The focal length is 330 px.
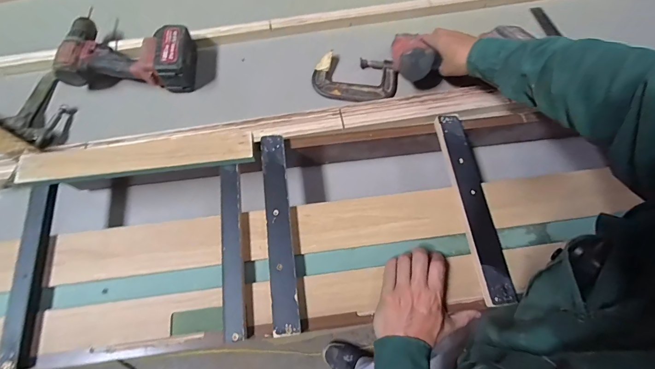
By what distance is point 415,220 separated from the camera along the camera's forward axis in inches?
19.29

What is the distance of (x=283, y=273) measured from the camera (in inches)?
17.87

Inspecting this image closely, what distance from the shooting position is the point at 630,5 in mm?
774

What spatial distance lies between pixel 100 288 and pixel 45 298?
0.233 feet

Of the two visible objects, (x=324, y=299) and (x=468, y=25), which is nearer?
(x=324, y=299)

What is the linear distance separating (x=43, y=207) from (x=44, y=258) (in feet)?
0.241

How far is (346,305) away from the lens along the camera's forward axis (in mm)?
446

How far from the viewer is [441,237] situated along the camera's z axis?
0.481 meters

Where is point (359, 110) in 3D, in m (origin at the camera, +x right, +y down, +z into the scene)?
(0.061, -0.143, 0.629)

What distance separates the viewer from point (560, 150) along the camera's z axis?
0.610 meters

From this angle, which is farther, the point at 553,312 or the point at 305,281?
the point at 305,281

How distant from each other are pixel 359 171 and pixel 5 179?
0.625m

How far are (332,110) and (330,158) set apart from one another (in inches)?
4.06

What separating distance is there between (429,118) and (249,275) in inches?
16.80

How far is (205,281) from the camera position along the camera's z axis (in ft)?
1.498

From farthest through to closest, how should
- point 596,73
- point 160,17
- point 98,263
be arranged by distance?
point 160,17 > point 98,263 > point 596,73

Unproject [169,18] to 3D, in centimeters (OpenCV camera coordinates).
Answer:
(-35.9, -37.5, 74.4)

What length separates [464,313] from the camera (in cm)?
44.5

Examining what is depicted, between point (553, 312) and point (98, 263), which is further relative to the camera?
point (98, 263)

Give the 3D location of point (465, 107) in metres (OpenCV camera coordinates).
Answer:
(0.265, -0.148, 0.629)

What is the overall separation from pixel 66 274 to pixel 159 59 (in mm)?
389

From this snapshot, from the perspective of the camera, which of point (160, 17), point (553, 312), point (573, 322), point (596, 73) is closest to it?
point (573, 322)

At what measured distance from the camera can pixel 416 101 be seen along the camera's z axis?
2.068 feet
